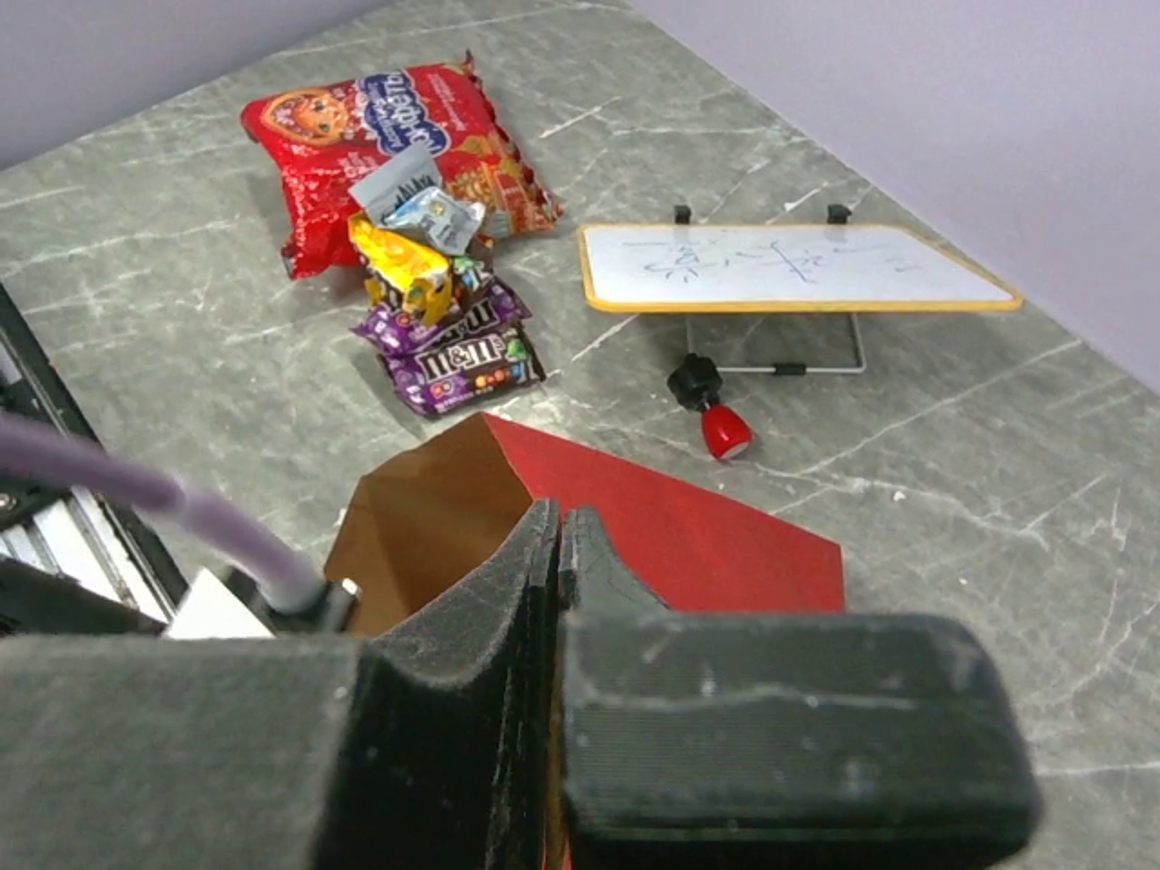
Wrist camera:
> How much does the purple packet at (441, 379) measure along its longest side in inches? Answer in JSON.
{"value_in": 4.4}
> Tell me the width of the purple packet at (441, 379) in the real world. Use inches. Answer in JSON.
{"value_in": 1.8}
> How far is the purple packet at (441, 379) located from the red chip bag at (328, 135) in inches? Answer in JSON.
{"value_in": 9.5}
